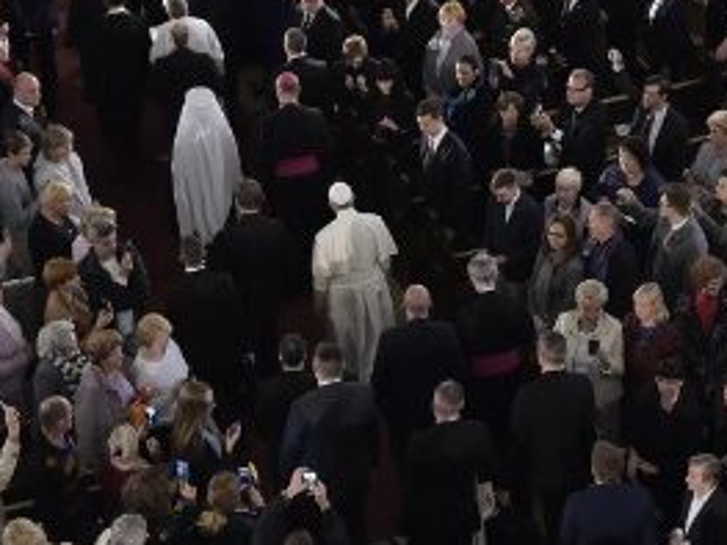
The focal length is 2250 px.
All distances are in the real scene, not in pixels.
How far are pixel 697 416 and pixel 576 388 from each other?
0.55m

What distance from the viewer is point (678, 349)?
33.5 feet

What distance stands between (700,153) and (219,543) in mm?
3755

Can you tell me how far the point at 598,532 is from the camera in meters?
9.35

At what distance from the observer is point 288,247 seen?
11554mm

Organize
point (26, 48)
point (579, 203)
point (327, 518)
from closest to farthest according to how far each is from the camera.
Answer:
1. point (327, 518)
2. point (579, 203)
3. point (26, 48)

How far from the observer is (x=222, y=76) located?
13716 millimetres

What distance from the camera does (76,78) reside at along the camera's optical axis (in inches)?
632

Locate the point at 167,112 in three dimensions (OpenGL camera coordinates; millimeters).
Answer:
(-1209, 990, -13896)

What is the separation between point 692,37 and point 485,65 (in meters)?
2.04

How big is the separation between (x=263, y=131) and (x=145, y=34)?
171 centimetres

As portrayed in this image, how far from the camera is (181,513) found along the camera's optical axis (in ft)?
31.1

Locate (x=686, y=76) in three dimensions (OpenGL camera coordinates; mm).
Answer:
(2057, 1247, -14199)

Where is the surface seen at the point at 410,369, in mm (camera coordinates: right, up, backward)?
(217, -445, -10391)

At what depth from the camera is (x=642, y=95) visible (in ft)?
41.7

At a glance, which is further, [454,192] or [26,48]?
[26,48]

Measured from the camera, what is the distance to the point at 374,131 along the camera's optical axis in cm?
1307

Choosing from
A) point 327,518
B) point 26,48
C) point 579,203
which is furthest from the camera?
point 26,48

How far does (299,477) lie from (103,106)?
17.7 ft

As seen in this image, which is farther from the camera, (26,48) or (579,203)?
(26,48)

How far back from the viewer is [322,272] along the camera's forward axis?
11350 mm

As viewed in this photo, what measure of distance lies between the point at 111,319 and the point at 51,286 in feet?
1.20

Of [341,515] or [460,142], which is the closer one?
[341,515]
